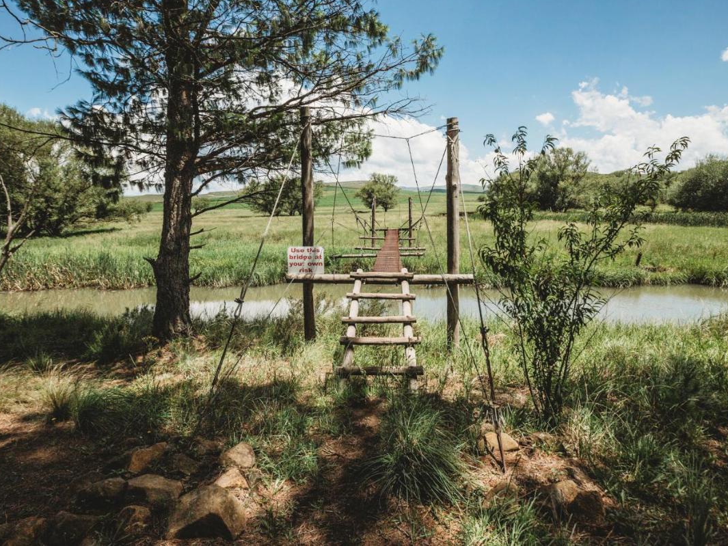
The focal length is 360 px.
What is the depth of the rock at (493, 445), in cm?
280.7
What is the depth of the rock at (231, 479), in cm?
240.0
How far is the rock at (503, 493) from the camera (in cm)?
229.1
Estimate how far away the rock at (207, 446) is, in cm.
287.7
